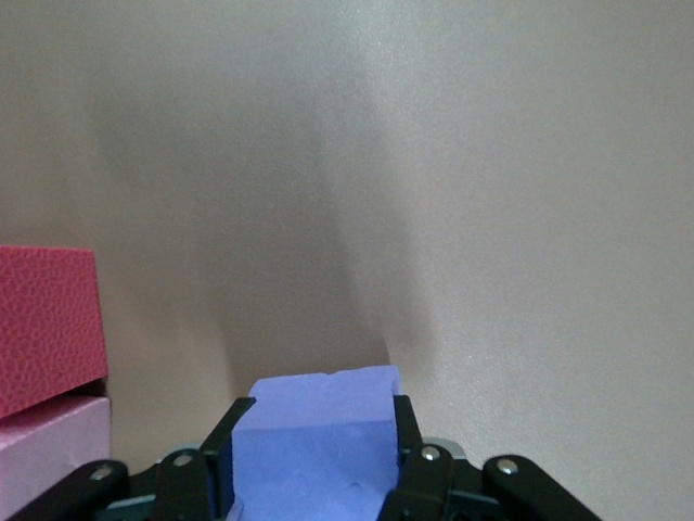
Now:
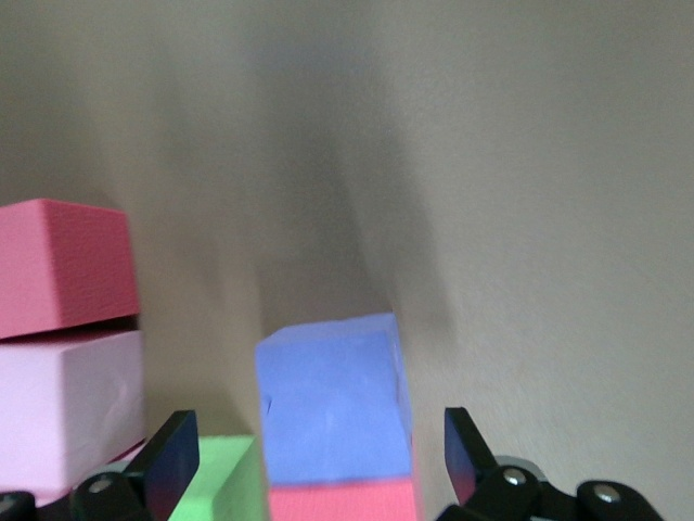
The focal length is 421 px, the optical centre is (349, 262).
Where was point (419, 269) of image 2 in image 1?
[450, 331]
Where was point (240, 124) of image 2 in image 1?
[239, 149]
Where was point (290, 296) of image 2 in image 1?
[295, 359]
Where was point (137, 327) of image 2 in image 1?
[105, 391]
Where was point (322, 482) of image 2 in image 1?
out of view
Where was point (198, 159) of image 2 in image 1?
[187, 189]
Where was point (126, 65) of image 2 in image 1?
[99, 71]
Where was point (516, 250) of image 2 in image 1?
[562, 311]
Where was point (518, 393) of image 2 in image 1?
[562, 477]
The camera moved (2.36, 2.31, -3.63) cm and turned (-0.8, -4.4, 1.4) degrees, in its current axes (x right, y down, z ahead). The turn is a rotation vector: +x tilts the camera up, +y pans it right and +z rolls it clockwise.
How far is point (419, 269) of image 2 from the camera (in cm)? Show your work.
Same point in image 1: (450, 331)
Lens distortion: small
With the camera's turn undone = (450, 331) rotated by (0.8, 4.4, -1.4) degrees = (486, 323)
Disparity in x = 486 - 419 = 67 px
Pixels from centre = 486 - 349 = 137 px
Depth = (focal length * move right - pixels from centre * move ahead) / disparity = (421 * 2.36 - 137 * (-3.63)) / 67 = (993.56 - (-497.31)) / 67 = 1490.87 / 67 = 22.3 cm
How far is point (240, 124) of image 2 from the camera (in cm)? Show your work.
Same point in image 1: (239, 149)
Lens distortion: small
With the camera's turn undone = (239, 149) rotated by (0.8, 4.4, -1.4) degrees = (270, 147)
Disparity in x = 270 - 240 = 30 px
Pixels from centre = 270 - 349 = -79 px
Depth = (focal length * move right - pixels from centre * move ahead) / disparity = (421 * 2.36 - (-79) * (-3.63)) / 30 = (993.56 - 286.77) / 30 = 706.79 / 30 = 23.6 cm
